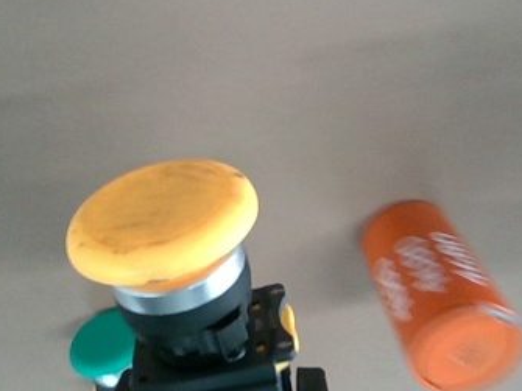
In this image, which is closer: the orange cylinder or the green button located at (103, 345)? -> orange cylinder
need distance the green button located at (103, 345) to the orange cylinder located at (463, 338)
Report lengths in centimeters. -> 16
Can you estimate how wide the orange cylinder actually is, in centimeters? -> 4
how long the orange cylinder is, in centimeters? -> 9
